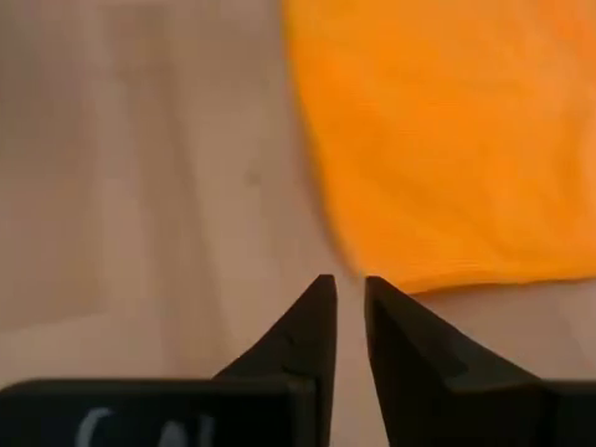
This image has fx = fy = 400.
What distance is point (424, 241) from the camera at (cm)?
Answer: 22.4 cm
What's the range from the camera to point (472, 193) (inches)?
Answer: 9.7 in
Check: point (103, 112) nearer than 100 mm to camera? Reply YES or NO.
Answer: NO
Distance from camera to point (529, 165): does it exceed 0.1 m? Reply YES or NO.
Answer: YES
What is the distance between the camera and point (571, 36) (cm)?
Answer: 35.2 cm
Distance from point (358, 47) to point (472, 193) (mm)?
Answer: 126 mm
